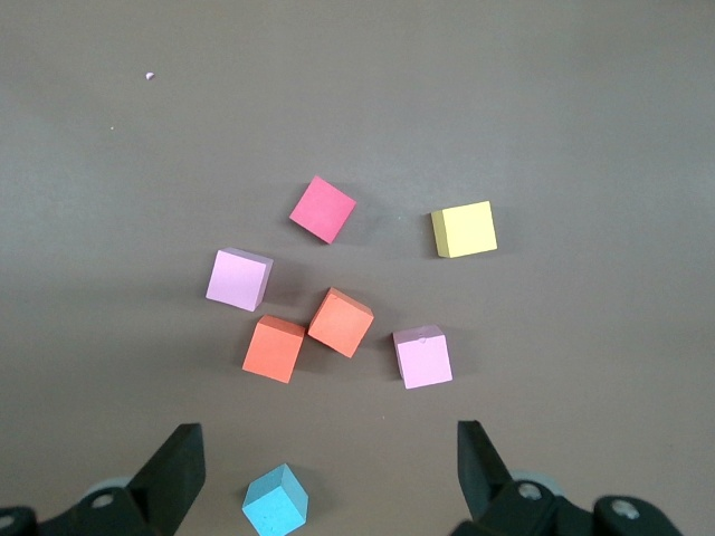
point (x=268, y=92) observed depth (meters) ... 0.55
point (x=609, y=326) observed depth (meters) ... 0.60
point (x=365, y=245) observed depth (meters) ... 0.58
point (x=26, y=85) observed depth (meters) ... 0.54
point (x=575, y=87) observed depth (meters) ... 0.57
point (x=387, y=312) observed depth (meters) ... 0.59
